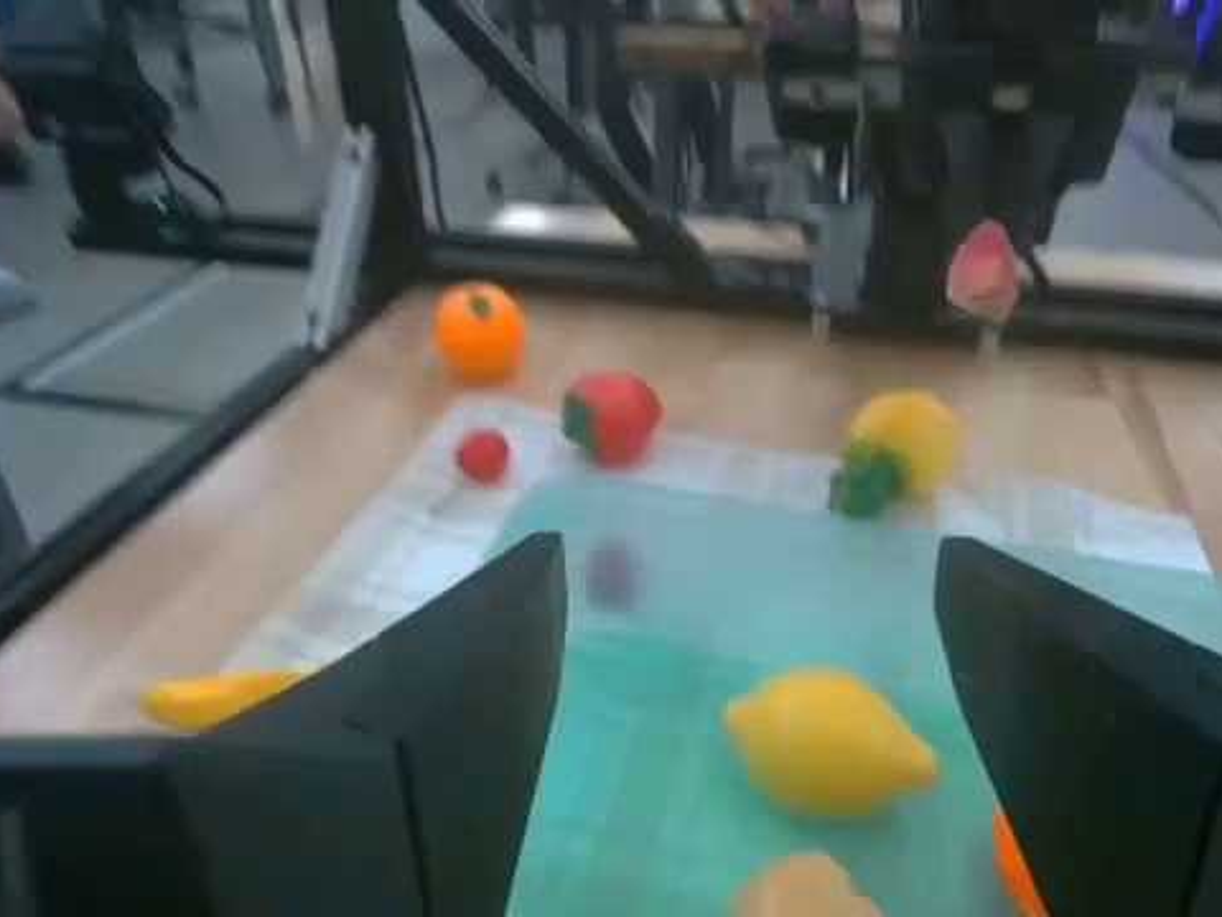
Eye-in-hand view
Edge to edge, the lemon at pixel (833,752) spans 4.8 centimetres.
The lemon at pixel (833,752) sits 23.4 centimetres from the camera.
